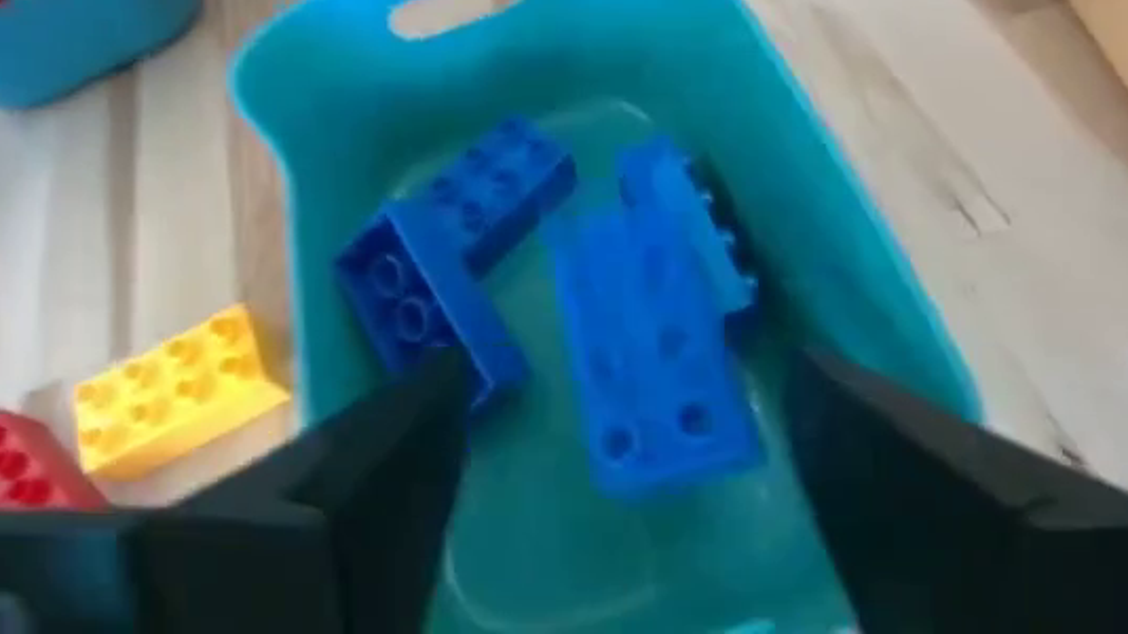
[request] Suppose a bug flipped the camera feed horizontally. Would the yellow block at (191, 389) then show up to the right or left of the blue studded block at (670, 430)?
[reply] right
[request] Which side of the blue studded block at (670, 430) needs a block so the yellow block at (191, 389) can't slide sideways into it, left or right, from the camera's view?
[reply] left
[request] Which image direction, left or right, takes a centred tool toward the red studded plastic brick at (9, 468)?
[reply] left
